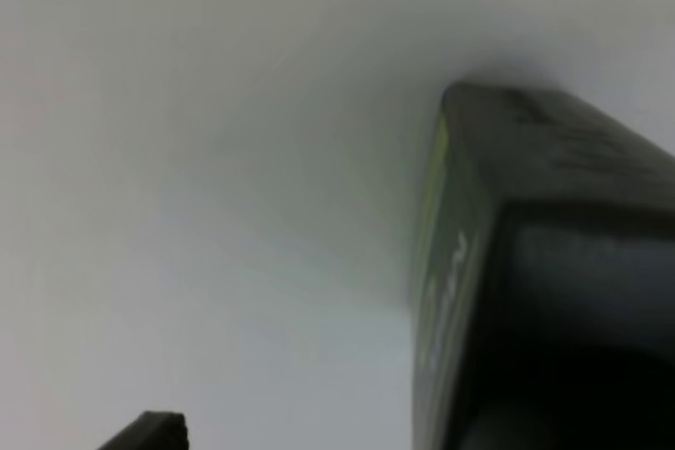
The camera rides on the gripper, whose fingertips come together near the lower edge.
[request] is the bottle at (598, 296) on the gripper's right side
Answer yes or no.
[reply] Yes.
